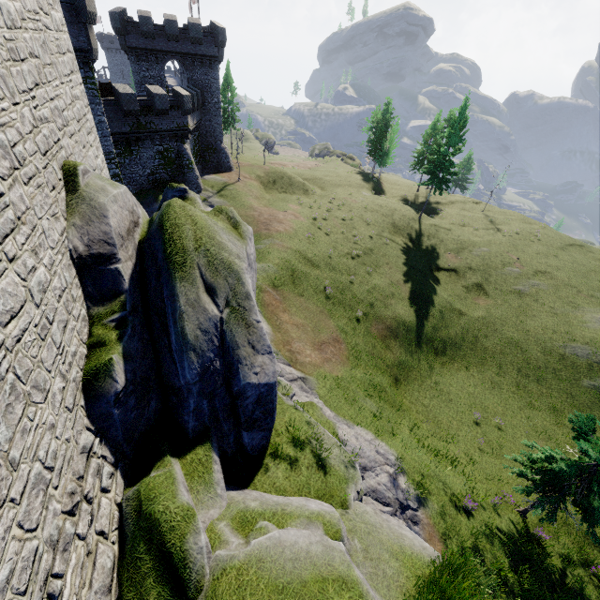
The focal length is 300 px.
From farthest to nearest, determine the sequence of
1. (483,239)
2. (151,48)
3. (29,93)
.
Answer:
(483,239), (151,48), (29,93)

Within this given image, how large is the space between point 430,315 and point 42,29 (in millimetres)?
30724

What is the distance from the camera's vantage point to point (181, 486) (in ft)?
20.7

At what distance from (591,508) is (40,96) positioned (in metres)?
22.0

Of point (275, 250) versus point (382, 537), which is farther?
point (275, 250)

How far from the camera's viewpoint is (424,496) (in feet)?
45.3

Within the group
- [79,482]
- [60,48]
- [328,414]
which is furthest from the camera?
[328,414]

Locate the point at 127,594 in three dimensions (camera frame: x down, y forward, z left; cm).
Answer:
(493, 502, 289)

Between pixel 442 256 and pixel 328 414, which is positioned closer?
pixel 328 414

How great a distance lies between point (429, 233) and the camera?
135 feet

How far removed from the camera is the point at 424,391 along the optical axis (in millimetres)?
24266

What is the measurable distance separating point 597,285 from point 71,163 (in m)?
47.2

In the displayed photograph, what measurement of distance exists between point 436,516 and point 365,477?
3477mm

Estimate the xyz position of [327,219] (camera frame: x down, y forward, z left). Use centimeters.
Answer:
(-1005, 3762, -347)

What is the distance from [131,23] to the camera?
32000 mm

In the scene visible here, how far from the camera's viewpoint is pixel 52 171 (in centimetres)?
628

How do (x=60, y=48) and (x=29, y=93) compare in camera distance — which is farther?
(x=60, y=48)

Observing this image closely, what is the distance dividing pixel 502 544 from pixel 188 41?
50610 mm

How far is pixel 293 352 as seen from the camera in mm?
19297

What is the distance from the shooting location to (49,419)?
475cm

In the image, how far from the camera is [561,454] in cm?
1284

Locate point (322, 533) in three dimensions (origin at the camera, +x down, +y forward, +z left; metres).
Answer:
(5.21, 6.69, -0.49)

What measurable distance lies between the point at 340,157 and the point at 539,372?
68.0 m
